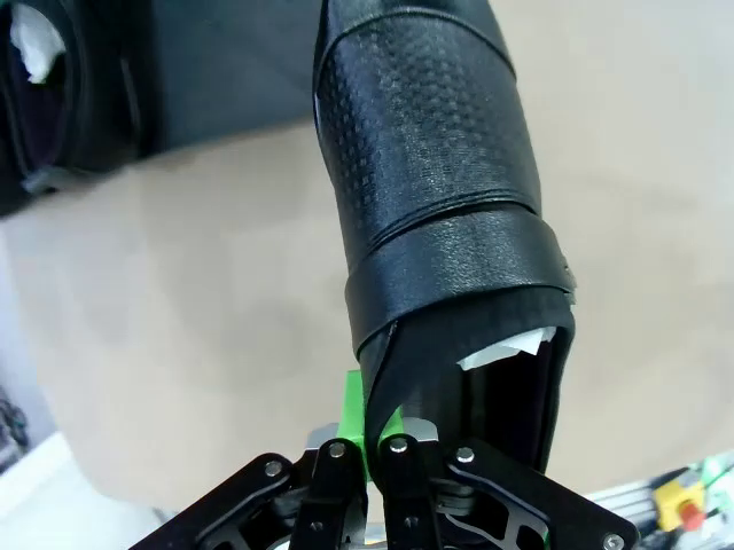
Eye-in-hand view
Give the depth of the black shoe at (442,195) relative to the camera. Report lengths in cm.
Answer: 11.0 cm
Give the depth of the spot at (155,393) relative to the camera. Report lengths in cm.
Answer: 37.2 cm
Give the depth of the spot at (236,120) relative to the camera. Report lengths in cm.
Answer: 24.0 cm
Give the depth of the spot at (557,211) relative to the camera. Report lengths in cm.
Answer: 29.2 cm
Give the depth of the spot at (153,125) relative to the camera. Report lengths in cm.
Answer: 24.3 cm
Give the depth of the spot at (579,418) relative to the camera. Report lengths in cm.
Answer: 32.8 cm
